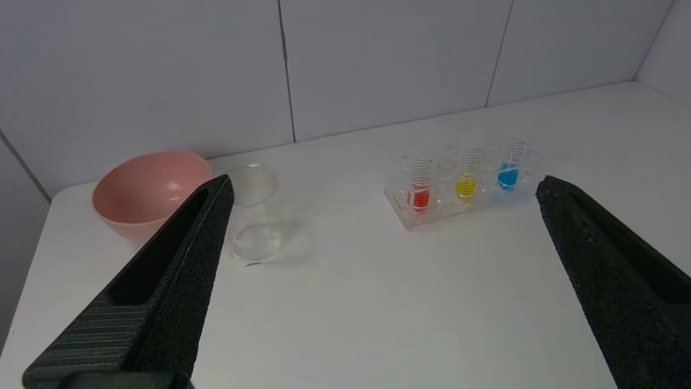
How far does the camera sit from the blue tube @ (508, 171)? 55.2 cm.
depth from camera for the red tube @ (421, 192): 51.2 cm.
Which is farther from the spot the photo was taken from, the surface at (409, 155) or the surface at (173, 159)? The surface at (409, 155).
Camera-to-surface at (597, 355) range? 40.5 cm.
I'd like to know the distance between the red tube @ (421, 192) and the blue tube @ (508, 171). 14.4 cm.
